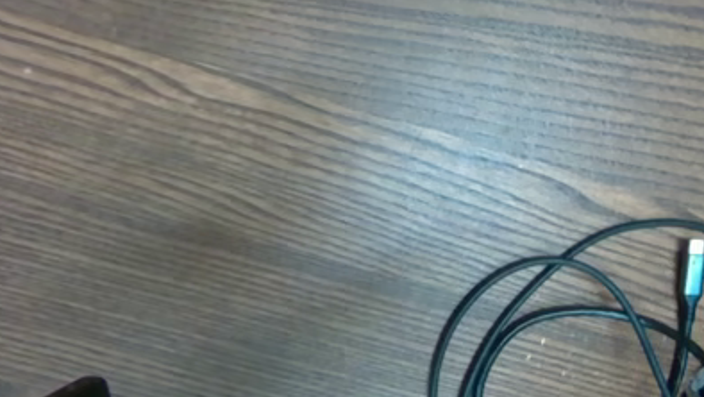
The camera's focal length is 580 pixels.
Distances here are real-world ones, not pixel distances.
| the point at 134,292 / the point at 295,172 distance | 92 mm |
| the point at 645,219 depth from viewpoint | 283 mm |
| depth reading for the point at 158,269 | 277 mm |
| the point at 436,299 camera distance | 280 mm |
